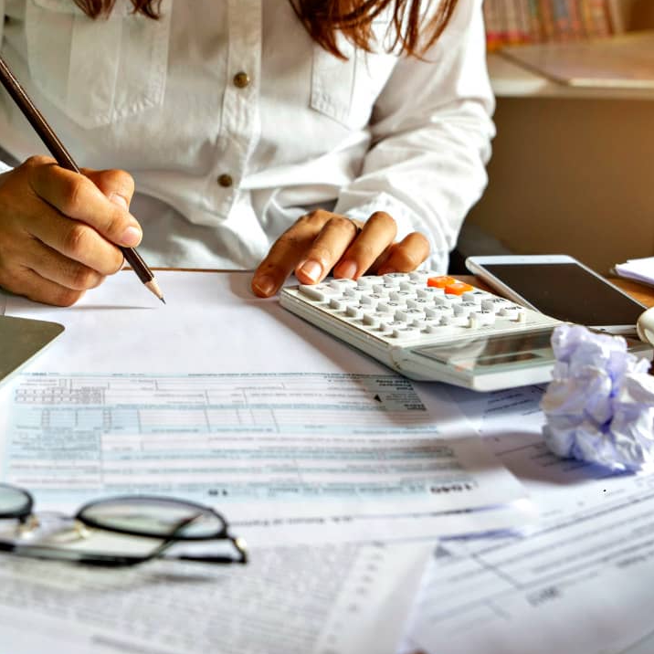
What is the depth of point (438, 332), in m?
0.70
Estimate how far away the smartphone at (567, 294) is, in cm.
83.0
